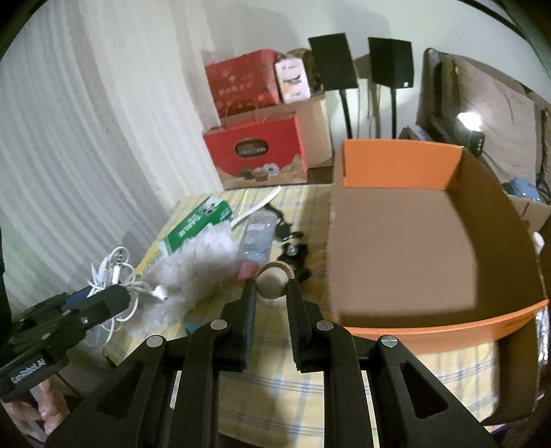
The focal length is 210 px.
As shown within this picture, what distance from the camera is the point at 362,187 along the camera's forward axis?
1.161 ft

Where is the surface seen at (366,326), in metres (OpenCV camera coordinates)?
(0.104, 0.105, 0.195)

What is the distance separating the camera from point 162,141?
17.09 inches

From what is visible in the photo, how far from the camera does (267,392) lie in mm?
169

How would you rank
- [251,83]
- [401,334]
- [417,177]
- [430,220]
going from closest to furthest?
[401,334] → [430,220] → [417,177] → [251,83]

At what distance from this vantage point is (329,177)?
2.337ft

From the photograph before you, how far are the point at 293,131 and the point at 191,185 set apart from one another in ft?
1.115

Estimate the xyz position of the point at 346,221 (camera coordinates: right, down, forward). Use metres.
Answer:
(0.116, -0.012, 0.309)

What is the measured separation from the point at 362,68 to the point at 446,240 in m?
0.922

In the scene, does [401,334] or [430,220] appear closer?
[401,334]

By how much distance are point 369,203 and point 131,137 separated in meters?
0.482

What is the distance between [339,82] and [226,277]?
727 millimetres

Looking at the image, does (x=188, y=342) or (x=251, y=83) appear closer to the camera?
(x=188, y=342)

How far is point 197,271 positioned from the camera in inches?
9.66

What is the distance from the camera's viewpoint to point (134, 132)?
342 millimetres

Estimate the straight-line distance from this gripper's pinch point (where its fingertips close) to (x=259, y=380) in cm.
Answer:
13.3

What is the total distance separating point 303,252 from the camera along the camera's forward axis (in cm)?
28.1

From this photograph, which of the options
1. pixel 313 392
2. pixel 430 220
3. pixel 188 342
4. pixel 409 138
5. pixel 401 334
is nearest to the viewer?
pixel 188 342

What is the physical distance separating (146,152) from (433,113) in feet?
3.715

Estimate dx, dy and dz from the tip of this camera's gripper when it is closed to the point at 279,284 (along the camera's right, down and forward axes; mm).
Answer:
(4, -4, -8)

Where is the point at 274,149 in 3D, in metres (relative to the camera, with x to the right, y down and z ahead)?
(0.013, -0.253, 0.646)

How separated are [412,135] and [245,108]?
2.495 ft

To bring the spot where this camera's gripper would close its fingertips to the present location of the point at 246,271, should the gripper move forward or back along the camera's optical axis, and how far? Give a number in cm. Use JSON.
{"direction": "forward", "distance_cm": 13.4}

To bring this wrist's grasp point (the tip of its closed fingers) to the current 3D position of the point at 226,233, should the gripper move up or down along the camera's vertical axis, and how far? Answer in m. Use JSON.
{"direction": "up", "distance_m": 0.030}

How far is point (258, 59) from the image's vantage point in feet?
1.661

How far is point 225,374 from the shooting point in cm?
19.2
